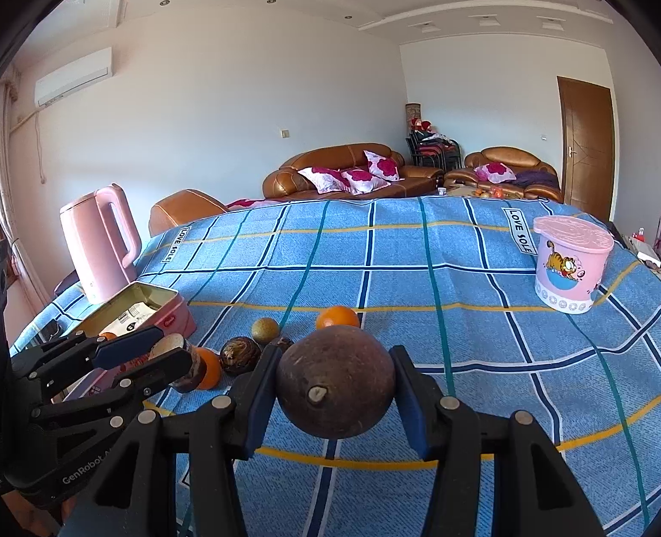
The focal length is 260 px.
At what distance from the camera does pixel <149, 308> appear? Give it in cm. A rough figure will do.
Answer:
32
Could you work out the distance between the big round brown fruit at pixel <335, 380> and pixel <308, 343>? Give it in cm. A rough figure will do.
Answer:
2
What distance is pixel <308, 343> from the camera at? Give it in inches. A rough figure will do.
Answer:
4
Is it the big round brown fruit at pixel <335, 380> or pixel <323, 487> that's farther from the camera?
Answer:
pixel <323, 487>
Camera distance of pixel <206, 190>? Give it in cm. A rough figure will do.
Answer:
221
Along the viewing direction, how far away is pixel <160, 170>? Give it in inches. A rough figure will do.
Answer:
73
